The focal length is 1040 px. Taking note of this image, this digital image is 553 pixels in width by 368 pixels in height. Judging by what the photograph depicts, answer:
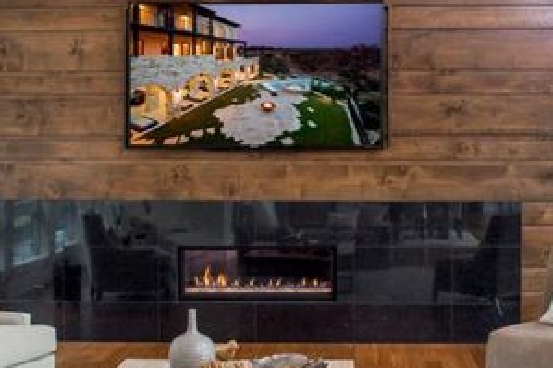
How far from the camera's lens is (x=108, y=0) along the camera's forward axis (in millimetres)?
7141

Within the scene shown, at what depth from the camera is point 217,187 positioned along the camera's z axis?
23.5 ft

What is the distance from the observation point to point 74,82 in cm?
718

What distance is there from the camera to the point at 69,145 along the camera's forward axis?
7216mm

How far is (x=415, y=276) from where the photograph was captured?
7046 millimetres

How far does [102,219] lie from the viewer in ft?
23.6

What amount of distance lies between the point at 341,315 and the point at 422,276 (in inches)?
23.8

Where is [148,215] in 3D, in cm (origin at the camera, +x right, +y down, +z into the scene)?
(-86, 21, 718)

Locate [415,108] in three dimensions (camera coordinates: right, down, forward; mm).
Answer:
(940, -513, 7018)

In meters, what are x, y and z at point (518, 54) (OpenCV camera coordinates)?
(1.63, -0.87, 6.93)

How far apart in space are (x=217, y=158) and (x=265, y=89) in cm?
57

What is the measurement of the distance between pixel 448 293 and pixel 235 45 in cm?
219

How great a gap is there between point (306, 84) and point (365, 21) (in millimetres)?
585

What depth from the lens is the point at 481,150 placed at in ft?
23.0

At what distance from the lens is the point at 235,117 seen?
279 inches

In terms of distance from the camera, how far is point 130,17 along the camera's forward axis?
23.3ft

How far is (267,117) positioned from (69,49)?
145cm

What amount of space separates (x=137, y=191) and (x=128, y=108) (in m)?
0.57
